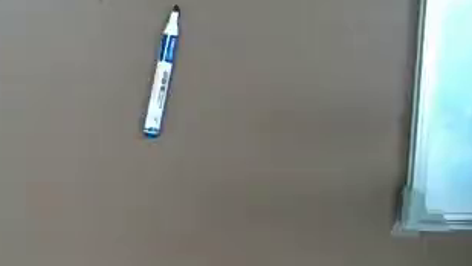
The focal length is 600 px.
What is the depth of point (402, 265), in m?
0.649
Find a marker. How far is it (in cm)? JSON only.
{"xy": [170, 37], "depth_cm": 60.4}
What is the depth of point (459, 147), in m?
0.617
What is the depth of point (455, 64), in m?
0.603
